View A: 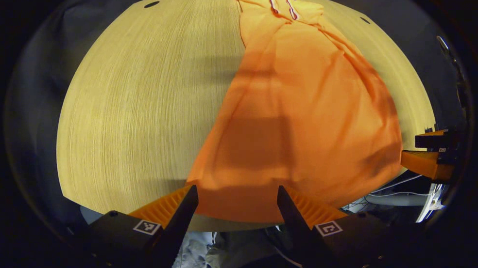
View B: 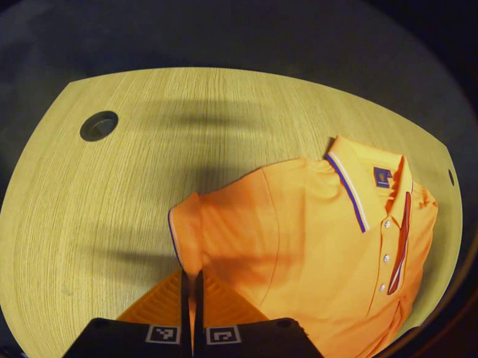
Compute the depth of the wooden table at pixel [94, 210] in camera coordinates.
approx. 15.3 centimeters

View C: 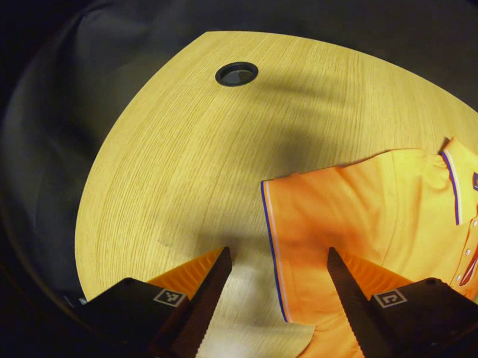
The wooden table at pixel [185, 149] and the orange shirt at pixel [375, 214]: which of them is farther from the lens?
the wooden table

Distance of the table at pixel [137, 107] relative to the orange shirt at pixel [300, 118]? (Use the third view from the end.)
approx. 22.2 centimeters

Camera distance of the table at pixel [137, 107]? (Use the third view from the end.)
approx. 18.0 centimeters

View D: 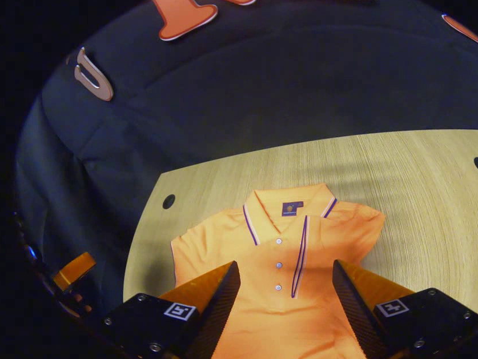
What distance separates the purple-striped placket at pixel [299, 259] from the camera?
approx. 25.9 centimeters

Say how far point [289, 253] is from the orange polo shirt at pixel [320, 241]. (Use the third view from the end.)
approx. 3.7 centimeters

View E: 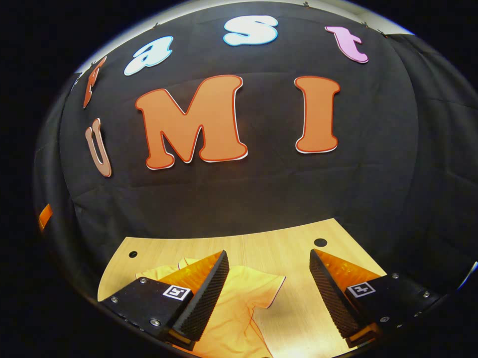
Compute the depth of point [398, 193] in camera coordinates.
approx. 42.5 centimeters

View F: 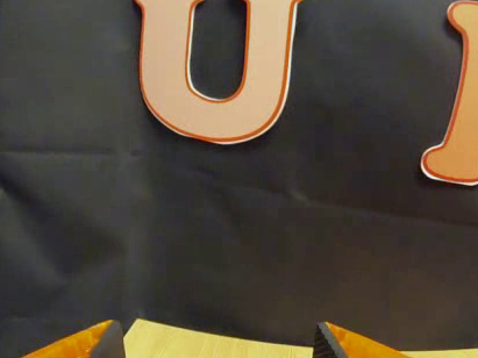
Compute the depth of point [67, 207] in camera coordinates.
approx. 59.9 centimeters

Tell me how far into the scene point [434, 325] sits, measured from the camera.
approx. 60.5 centimeters

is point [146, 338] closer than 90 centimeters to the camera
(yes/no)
yes

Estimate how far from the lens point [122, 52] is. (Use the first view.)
approx. 20.7 centimeters

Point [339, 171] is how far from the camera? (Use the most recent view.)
approx. 55.2 centimeters

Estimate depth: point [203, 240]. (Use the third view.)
approx. 16.3 centimeters

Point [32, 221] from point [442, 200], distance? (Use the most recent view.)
approx. 69.4 centimeters

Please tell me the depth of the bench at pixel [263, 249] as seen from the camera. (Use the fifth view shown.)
approx. 56.3 centimeters

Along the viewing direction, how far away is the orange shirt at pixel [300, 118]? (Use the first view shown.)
approx. 18.5 centimeters

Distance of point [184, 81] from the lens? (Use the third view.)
approx. 22.9 centimeters

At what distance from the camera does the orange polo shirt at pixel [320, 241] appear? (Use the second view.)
approx. 17.6 centimeters

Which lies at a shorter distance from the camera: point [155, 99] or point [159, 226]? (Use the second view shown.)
point [159, 226]

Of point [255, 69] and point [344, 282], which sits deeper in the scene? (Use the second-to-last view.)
point [255, 69]

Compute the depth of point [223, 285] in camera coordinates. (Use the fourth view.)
approx. 10.6 centimeters

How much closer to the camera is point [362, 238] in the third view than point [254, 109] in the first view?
5.3 centimeters

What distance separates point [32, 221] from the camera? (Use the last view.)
approx. 58.5 centimeters

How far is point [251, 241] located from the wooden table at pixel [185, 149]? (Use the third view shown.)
approx. 12.3 centimeters

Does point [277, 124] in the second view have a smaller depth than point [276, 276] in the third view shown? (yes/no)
no

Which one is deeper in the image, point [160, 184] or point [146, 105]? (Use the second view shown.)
point [146, 105]

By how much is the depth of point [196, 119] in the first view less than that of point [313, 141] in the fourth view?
23.9 centimeters

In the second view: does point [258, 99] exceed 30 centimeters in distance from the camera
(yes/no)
no

